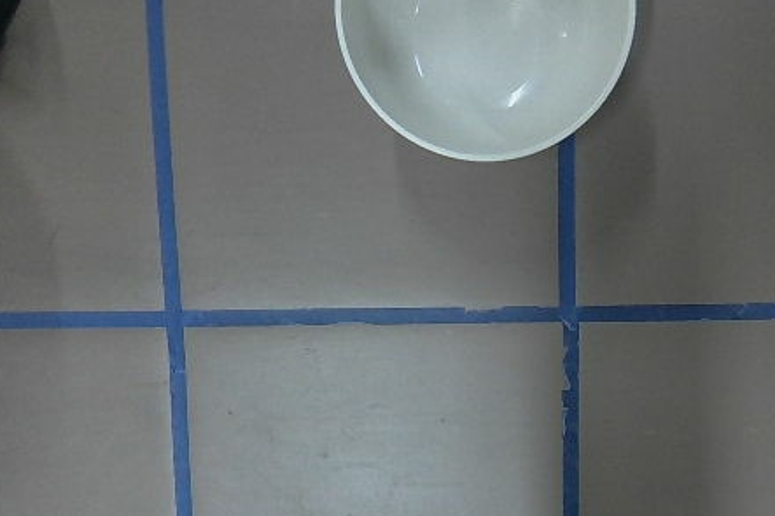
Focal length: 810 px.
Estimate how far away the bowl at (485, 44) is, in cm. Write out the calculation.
Actual span ≈ 15.1 cm
Edge pixels: (342, 49), (628, 49)
Apparent span = 628 − 342 = 286 px
Distance = focal length × actual span / apparent span = 810 × 15.1 / 286 = 42.8 cm
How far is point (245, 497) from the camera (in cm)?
50.5
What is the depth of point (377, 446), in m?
0.50
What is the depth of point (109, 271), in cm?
48.9
